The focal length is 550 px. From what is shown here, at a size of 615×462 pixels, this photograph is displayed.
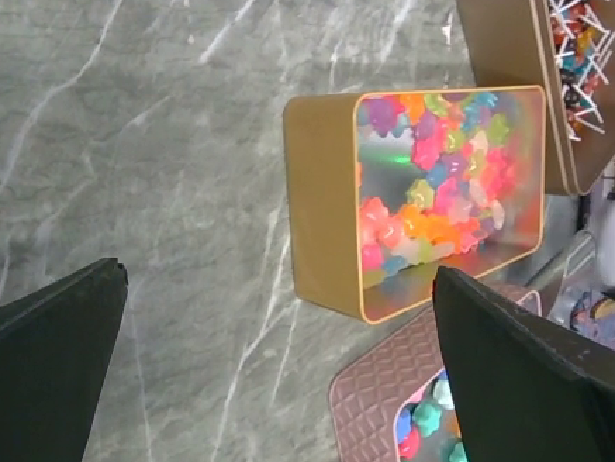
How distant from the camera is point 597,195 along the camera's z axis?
0.578 m

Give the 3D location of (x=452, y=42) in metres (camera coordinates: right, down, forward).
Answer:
(0.100, -0.130, 0.376)

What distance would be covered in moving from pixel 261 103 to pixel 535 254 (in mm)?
330

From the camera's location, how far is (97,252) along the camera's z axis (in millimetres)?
230

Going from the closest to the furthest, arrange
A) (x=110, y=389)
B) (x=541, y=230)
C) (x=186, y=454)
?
(x=110, y=389) < (x=186, y=454) < (x=541, y=230)

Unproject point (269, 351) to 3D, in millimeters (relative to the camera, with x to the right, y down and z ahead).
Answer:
(-21, 65, 302)

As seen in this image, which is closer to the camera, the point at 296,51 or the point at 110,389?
the point at 110,389

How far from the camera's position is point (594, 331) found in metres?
0.615

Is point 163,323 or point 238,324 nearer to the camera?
point 163,323

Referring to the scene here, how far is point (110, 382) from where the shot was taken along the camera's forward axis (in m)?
0.242

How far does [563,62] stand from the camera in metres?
0.467

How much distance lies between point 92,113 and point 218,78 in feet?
0.208

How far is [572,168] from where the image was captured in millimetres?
391

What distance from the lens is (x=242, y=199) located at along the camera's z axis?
276mm

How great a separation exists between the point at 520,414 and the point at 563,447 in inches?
0.60

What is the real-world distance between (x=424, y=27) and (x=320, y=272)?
180 millimetres

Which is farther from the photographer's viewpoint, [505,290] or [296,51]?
[505,290]

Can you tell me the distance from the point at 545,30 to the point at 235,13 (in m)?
0.206

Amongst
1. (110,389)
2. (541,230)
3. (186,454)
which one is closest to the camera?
(110,389)

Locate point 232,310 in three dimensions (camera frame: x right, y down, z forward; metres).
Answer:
(-0.038, 0.040, 0.282)

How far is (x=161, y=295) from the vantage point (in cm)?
25.3

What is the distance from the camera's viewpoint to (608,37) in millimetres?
488

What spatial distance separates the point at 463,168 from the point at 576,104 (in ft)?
0.600
